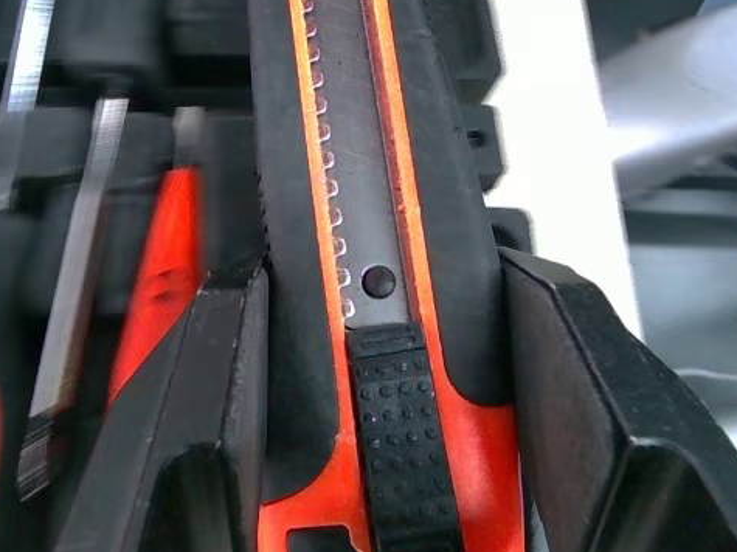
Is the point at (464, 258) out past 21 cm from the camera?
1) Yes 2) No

2) No

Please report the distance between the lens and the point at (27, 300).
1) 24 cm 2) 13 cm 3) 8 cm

2) 13 cm

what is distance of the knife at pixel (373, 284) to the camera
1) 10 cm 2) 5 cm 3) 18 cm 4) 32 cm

1) 10 cm

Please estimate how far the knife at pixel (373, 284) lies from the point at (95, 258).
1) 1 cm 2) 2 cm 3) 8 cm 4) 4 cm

3) 8 cm

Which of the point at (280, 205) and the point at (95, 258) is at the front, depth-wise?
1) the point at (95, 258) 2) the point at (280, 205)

2) the point at (280, 205)

